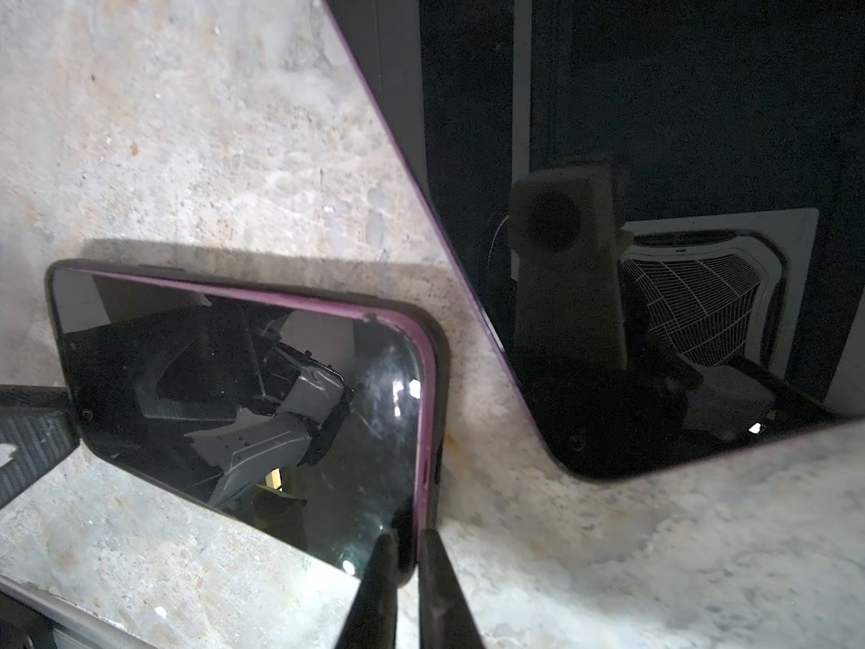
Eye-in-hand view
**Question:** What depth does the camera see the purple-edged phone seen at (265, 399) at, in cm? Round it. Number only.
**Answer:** 11

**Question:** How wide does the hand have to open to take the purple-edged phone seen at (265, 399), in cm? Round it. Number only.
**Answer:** 7

